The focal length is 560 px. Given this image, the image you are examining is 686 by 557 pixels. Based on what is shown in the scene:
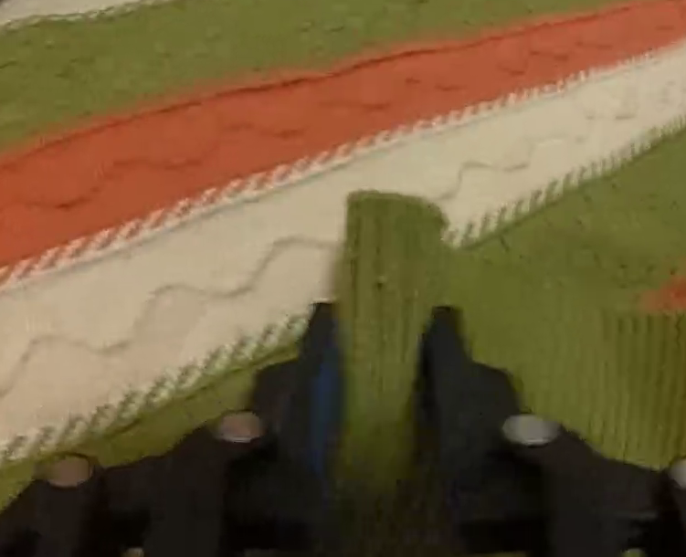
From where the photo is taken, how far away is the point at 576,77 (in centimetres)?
20.0

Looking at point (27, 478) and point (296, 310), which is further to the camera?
point (296, 310)

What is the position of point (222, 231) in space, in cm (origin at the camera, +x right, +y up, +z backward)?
(-3.1, 1.1, -14.0)

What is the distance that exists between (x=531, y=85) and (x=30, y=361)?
0.18 meters

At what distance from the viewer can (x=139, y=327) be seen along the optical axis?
12.6cm

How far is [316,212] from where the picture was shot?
0.15 m

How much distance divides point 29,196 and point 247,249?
0.197 ft

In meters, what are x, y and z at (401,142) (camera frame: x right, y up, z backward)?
(0.017, 0.040, -0.165)

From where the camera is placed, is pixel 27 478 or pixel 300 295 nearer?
pixel 27 478

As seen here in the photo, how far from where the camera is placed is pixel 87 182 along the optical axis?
13.6cm

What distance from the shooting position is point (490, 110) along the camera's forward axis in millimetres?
179

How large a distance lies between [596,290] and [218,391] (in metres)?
0.11

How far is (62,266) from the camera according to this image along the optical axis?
126 millimetres

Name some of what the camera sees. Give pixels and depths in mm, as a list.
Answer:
- striped knitted sweater (260, 126): 156 mm

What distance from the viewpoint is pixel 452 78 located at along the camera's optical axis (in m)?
0.18

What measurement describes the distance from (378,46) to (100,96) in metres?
0.10

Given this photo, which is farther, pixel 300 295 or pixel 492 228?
pixel 492 228

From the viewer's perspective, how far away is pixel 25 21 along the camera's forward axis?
15.3 cm
